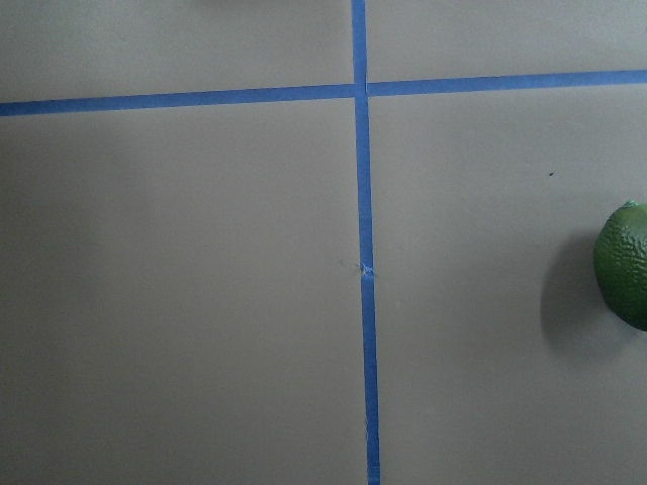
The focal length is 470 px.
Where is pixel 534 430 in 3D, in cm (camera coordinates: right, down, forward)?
(15.9, 14.1, 35.6)

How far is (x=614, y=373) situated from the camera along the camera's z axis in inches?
13.77

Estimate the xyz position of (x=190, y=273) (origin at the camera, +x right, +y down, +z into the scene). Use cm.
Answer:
(-10.1, 2.1, 35.7)

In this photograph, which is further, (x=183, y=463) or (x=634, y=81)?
(x=183, y=463)

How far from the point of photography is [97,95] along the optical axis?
34.9cm

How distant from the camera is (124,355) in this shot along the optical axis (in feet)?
1.194

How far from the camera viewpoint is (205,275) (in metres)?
0.357

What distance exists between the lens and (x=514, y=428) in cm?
35.6

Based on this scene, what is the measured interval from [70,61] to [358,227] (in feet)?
0.811

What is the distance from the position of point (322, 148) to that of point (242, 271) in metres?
0.110

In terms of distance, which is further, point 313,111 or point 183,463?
point 183,463

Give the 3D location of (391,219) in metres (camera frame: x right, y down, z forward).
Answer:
(0.050, -0.019, 0.348)

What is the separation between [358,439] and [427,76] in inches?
10.86

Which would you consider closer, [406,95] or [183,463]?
[406,95]

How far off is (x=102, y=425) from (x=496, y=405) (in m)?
0.306

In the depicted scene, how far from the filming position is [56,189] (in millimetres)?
356

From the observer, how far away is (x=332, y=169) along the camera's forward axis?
34.7cm

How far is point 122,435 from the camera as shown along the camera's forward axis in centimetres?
36.9

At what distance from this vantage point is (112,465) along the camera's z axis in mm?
370

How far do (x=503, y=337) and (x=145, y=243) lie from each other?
279mm

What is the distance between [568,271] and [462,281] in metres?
0.077
